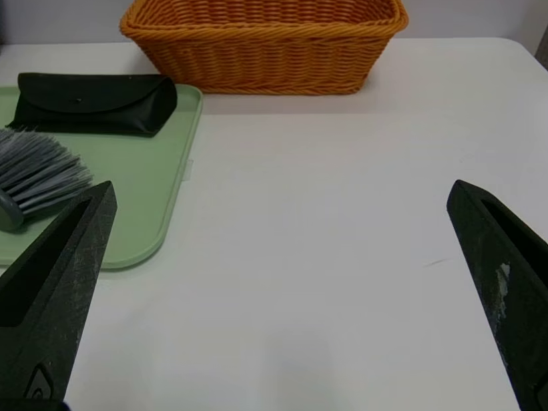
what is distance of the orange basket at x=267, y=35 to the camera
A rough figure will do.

16 in

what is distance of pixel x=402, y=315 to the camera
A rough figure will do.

11 in

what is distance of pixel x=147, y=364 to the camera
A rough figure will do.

10 in

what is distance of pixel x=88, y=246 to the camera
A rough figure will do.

4 in

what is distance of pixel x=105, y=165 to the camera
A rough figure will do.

16 in

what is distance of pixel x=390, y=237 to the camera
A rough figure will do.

13 in

